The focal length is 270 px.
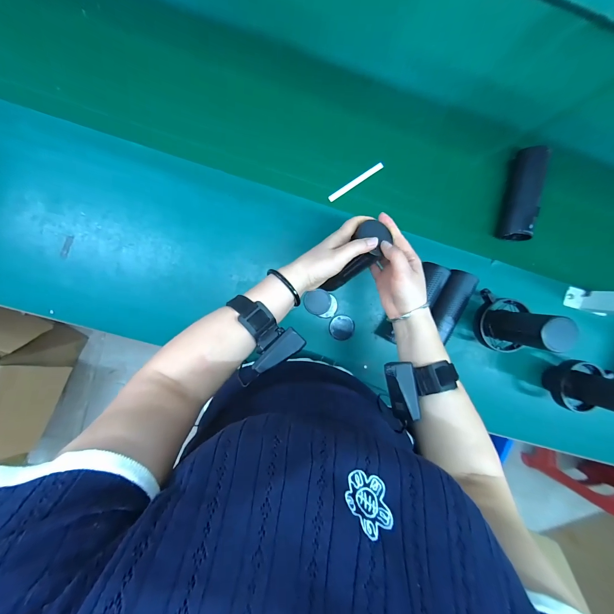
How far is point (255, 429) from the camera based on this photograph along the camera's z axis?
19.5 centimetres

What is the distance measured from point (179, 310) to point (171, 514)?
421mm

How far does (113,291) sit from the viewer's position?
1.659 feet

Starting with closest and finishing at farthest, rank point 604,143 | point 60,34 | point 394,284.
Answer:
point 394,284, point 60,34, point 604,143

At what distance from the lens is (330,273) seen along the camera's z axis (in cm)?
35.2

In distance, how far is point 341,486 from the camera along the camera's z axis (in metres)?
0.173

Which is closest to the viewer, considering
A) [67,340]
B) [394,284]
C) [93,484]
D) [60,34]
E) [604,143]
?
[93,484]

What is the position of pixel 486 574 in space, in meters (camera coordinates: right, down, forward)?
(0.107, 0.159, 0.163)

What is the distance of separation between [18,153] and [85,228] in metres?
0.174

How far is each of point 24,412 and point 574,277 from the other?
6.104 ft

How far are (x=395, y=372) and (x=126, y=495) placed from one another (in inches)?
10.79

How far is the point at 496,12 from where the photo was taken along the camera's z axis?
671 millimetres

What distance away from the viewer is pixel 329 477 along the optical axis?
0.174 m

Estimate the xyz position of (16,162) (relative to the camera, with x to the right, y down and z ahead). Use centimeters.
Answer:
(-51.8, -25.8, 48.9)

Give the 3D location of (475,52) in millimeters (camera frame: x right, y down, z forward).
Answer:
(442, -669, 721)

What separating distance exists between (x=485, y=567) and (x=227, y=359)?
26.6 centimetres

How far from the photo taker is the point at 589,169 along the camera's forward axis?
0.892m

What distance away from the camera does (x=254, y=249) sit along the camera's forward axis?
1.710ft

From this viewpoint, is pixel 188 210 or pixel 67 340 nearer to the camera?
pixel 188 210

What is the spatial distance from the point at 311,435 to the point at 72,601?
0.134 m

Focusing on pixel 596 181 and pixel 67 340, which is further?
pixel 67 340

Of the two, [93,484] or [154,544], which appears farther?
[93,484]

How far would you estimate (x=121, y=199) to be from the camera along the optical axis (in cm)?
49.2
